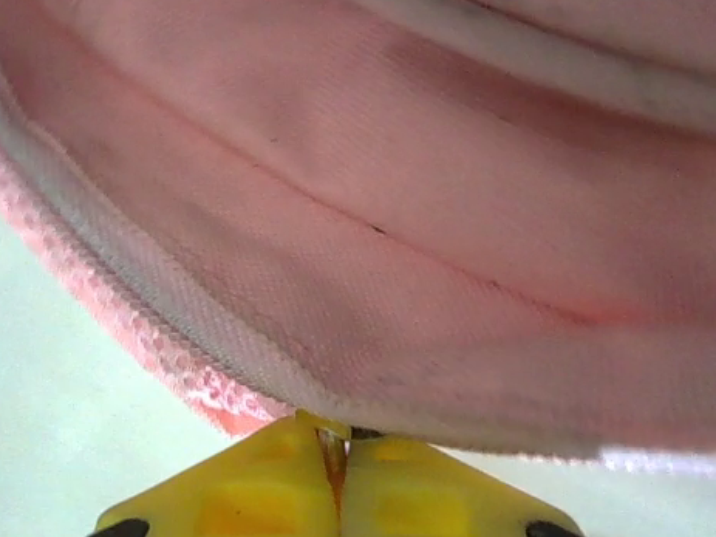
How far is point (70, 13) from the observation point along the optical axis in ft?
0.467

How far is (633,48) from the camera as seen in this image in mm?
99

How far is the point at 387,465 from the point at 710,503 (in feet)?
0.229

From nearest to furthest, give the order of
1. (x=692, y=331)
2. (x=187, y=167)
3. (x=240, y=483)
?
(x=240, y=483) < (x=692, y=331) < (x=187, y=167)

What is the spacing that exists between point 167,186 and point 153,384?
0.215ft

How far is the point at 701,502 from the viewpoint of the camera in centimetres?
11.3

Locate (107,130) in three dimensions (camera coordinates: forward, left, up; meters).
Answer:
(0.137, 0.058, 0.032)

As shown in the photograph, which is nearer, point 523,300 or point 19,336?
point 523,300

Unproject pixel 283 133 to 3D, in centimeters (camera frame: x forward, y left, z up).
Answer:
(12.6, 1.6, 2.8)

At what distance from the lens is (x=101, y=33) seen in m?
0.140

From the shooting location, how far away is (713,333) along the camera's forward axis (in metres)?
0.102

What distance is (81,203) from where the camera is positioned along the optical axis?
0.422ft

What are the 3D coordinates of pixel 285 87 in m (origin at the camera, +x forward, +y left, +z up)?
(0.123, 0.015, 0.037)

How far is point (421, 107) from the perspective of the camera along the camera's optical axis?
113 mm

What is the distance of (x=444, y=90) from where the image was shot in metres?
0.112

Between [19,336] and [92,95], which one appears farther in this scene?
[19,336]

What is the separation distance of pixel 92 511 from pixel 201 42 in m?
0.155

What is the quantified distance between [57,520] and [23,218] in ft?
0.417

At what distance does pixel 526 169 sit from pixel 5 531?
231 millimetres

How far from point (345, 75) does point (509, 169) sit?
1.43 inches

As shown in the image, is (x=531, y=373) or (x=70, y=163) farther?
(x=70, y=163)

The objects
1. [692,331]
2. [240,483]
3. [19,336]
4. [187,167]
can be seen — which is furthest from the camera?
[19,336]

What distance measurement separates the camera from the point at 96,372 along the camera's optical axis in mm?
180
